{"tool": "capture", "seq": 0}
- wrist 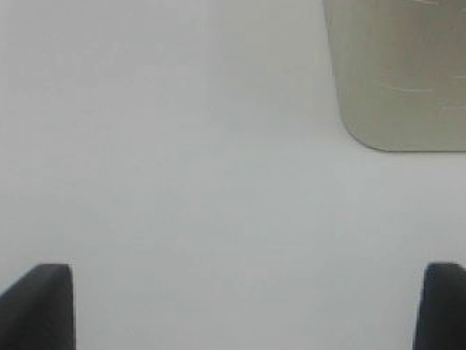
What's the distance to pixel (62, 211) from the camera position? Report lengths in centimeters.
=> 44.1 centimetres
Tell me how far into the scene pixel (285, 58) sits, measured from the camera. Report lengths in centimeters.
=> 52.6 centimetres
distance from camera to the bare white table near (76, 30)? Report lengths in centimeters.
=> 53.8 centimetres
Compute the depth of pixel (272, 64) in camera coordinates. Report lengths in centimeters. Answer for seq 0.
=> 52.1 centimetres
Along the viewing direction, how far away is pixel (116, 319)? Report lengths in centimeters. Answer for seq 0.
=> 39.8 centimetres
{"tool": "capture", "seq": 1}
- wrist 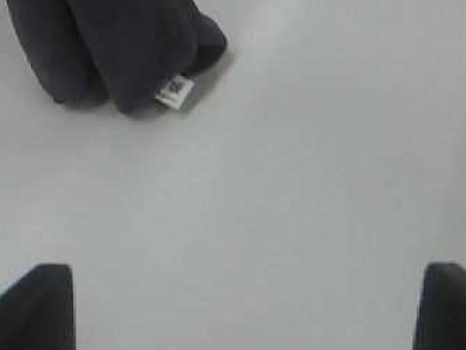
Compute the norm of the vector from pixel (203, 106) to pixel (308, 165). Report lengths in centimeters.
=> 7.7 centimetres
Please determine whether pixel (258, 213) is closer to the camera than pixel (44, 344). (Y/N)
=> N
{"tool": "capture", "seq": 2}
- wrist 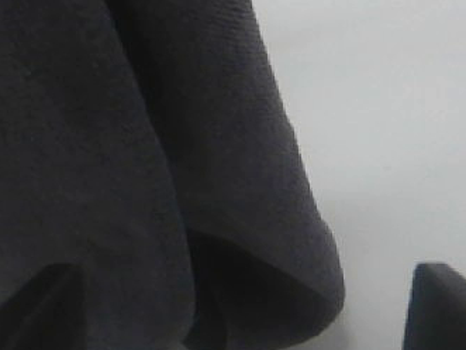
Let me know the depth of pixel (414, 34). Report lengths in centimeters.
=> 38.5 centimetres
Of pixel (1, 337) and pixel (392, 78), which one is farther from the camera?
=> Pixel (392, 78)
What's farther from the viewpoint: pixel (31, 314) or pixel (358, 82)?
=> Pixel (358, 82)
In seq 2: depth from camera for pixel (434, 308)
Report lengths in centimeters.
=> 10.6 centimetres
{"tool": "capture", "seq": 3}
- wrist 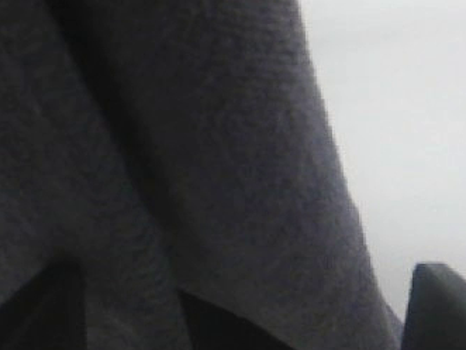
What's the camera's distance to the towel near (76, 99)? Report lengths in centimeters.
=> 9.9 centimetres
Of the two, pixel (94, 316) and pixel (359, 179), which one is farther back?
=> Pixel (359, 179)
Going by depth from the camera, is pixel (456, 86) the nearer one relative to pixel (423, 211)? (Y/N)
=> N
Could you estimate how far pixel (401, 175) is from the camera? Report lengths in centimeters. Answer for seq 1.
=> 39.6 centimetres
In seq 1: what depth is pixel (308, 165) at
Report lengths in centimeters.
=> 40.0 centimetres
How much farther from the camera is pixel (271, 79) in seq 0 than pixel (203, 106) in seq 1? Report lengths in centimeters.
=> 8.4 centimetres
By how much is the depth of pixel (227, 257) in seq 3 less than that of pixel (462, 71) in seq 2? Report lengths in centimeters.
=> 24.6 centimetres
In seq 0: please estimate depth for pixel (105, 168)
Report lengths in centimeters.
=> 46.0 centimetres
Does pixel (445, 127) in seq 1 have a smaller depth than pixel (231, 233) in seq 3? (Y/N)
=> N
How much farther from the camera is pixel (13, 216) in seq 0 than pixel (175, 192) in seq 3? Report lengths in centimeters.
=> 32.7 centimetres
